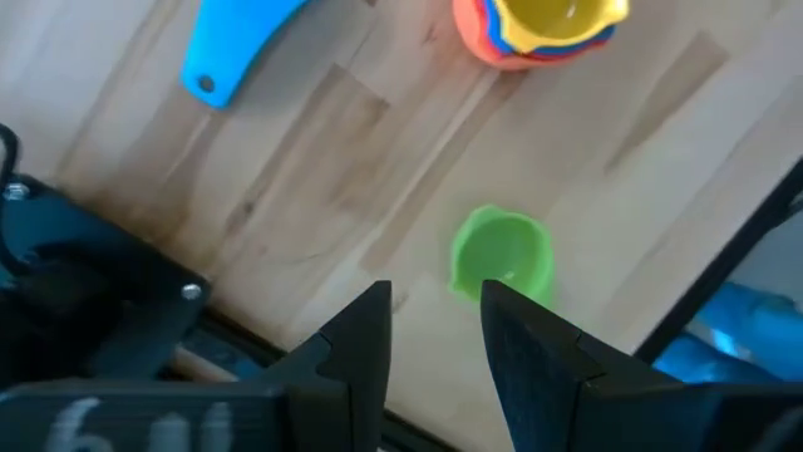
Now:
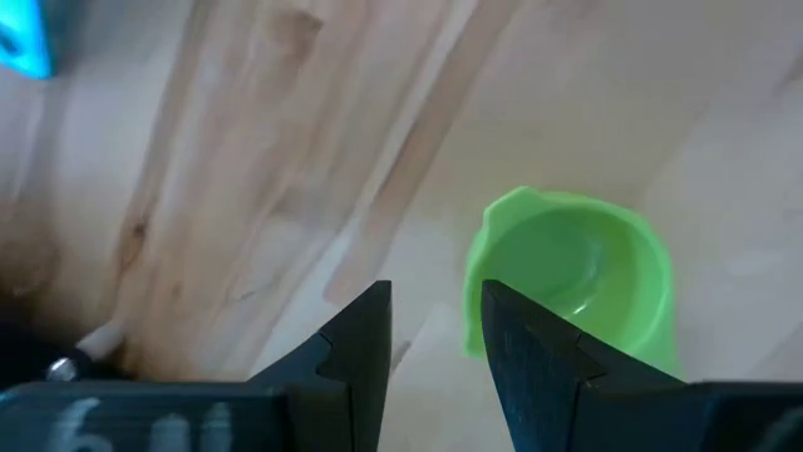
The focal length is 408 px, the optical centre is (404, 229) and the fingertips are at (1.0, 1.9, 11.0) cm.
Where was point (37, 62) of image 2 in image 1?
[219, 97]
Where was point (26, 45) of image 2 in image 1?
[217, 87]
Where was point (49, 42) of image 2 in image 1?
[235, 87]
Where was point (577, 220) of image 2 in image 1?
[512, 224]
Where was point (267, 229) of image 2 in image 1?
[333, 218]
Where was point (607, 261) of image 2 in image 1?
[524, 251]
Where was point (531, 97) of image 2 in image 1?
[494, 159]
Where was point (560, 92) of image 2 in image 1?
[508, 158]
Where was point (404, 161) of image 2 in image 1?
[422, 186]
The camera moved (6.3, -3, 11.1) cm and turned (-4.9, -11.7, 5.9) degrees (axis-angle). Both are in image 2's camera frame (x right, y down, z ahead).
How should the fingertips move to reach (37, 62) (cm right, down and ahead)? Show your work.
Same point in image 1: (219, 97)
Lens distortion: small
With the camera's turn undone = (219, 97) rotated by (4.9, 11.7, -5.9) degrees = (295, 83)
Parallax in x = 295 - 37 = 258 px
Pixels from centre = 295 - 404 = -109 px
Depth = (focal length * move right - pixels from centre * move ahead) / parallax = (408 * 6.3 - (-109) * 11.1) / 258 = (2570.4 - (-1209.9)) / 258 = 3780.3 / 258 = 14.7 cm
Right of the camera: about -13.4 cm
Down from the camera: about -6.1 cm
Offset = (right, down, depth) - fingertips = (-13.4, -6.1, 14.7) - (1.0, 1.9, 11.0) = (-14.4, -8.0, 3.7) cm
Between the fingers? no
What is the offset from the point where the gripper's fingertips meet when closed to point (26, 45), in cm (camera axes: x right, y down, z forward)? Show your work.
Same point in image 1: (217, 87)
Lens distortion: small
With the camera's turn undone = (217, 87) rotated by (4.9, 11.7, -5.9) degrees = (292, 74)
Parallax in x = 292 - 26 = 266 px
Pixels from centre = 292 - 404 = -112 px
Depth = (focal length * move right - pixels from centre * move ahead) / parallax = (408 * 6.3 - (-112) * 11.1) / 266 = (2570.4 - (-1243.2)) / 266 = 3813.6 / 266 = 14.3 cm
Right of the camera: about -13.4 cm
Down from the camera: about -6.5 cm
Offset = (right, down, depth) - fingertips = (-13.4, -6.5, 14.3) - (1.0, 1.9, 11.0) = (-14.4, -8.4, 3.3) cm
Between the fingers? no
